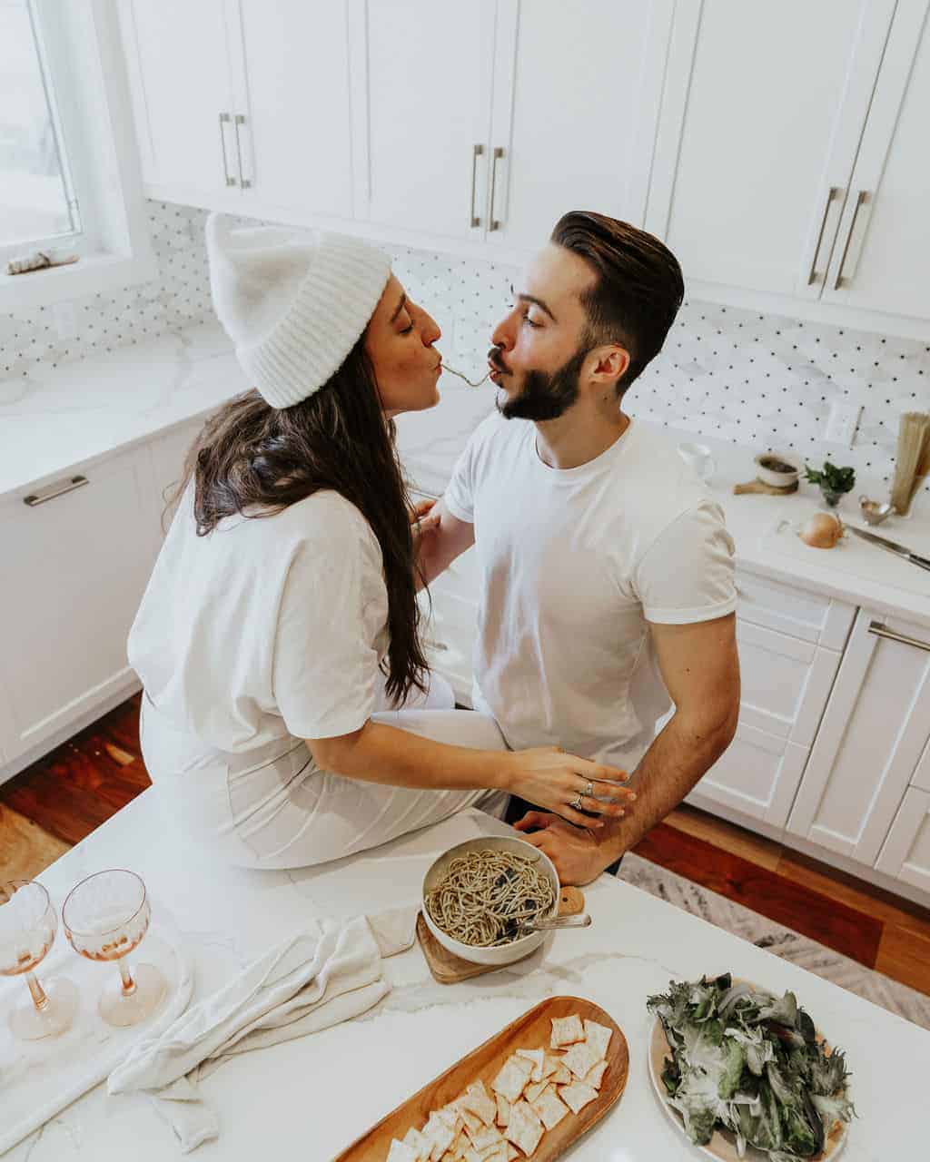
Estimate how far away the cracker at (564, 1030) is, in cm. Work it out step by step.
Edges: (566, 1016), (566, 1048)
Actual size ~ 3.7 cm
Apparent size = 1048 - 1016 = 32 px
Focal length ~ 860 px
Depth = focal length * actual size / apparent size = 860 * 3.7 / 32 = 99.4 cm
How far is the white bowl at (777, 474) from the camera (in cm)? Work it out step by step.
Edges: (755, 471), (799, 471)
Actual size ~ 11.8 cm
Apparent size = 799 - 755 = 44 px
Depth = focal length * actual size / apparent size = 860 * 11.8 / 44 = 230.6 cm
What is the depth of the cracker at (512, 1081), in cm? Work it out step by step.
Edges: (526, 1058), (501, 1097)
Actual size ~ 5.1 cm
Apparent size = sqrt((526 - 501)**2 + (1097 - 1058)**2) = 46 px
Depth = focal length * actual size / apparent size = 860 * 5.1 / 46 = 95.3 cm
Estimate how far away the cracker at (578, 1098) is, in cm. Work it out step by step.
Edges: (569, 1109), (594, 1088)
Actual size ~ 3.6 cm
Apparent size = sqrt((594 - 569)**2 + (1109 - 1088)**2) = 33 px
Depth = focal length * actual size / apparent size = 860 * 3.6 / 33 = 93.8 cm
